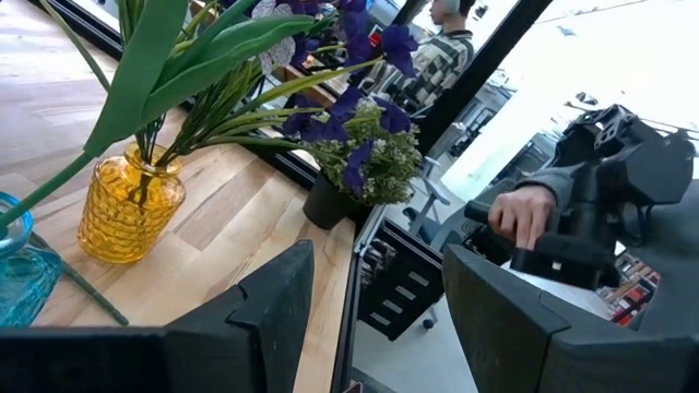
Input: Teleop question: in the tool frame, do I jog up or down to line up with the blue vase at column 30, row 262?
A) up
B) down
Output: B
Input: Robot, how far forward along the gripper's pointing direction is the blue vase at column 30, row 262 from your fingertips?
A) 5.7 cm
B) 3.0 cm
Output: A
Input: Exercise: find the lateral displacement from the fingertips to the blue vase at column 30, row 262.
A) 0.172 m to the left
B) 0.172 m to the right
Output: A
